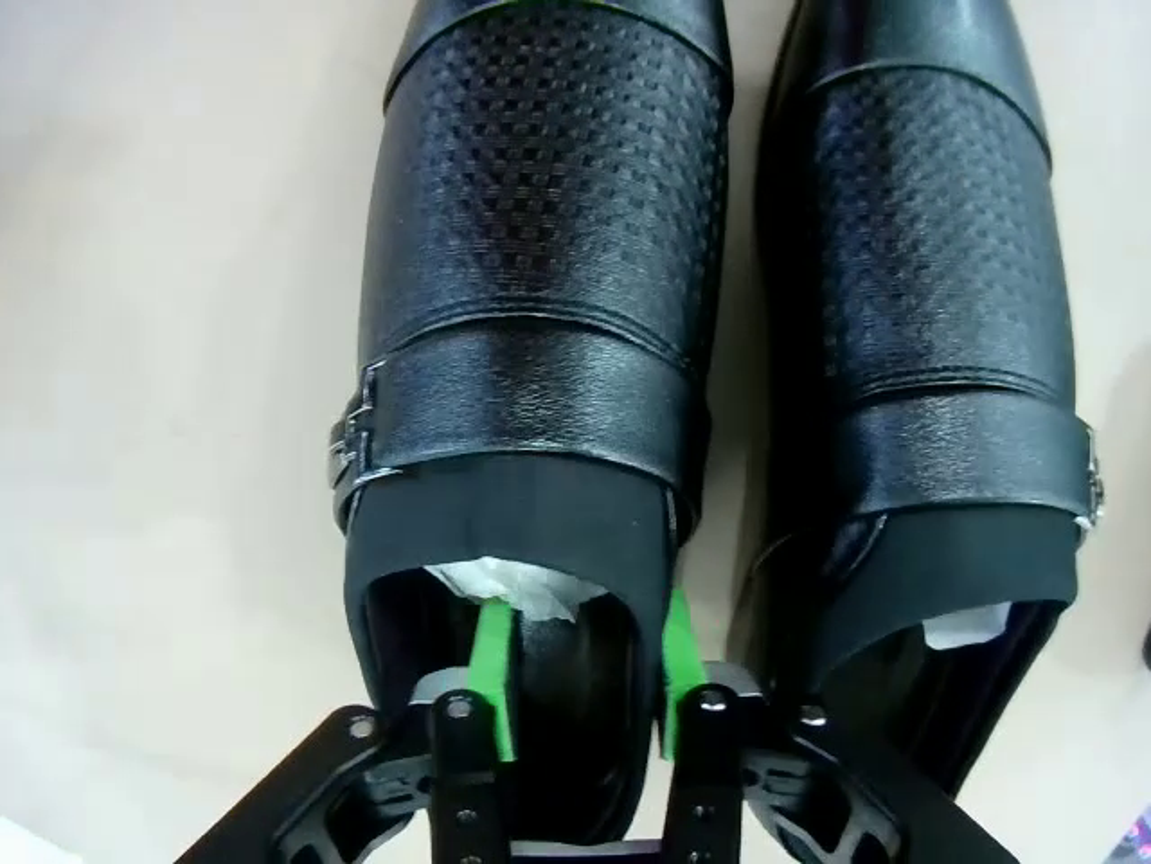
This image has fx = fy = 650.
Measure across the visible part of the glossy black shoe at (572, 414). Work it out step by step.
Physical size: about 6.6 cm
Endpoints: (356, 395), (707, 427)
Size in pixels = sqrt((707 - 356)^2 + (427 - 395)^2) = 352 px
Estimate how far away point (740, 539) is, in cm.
20.3
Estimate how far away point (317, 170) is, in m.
0.17
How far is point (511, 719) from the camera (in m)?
0.11
